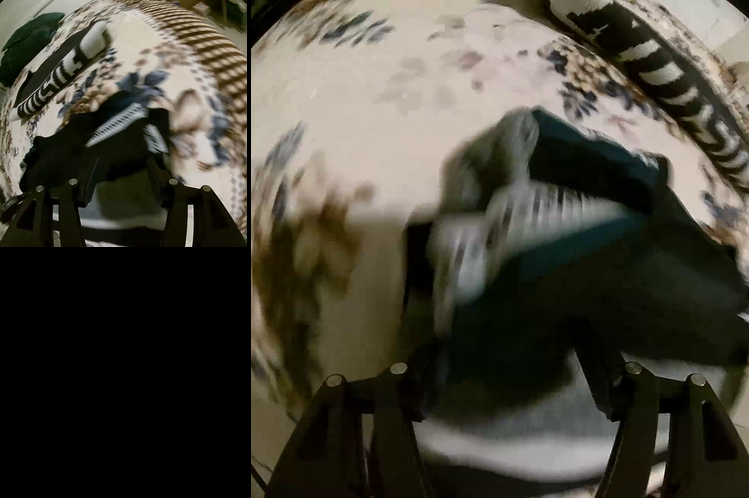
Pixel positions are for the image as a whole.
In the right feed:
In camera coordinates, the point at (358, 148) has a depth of 0.12 m.
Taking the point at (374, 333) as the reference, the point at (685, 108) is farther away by 0.06 m.
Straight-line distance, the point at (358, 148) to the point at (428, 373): 0.13 m.
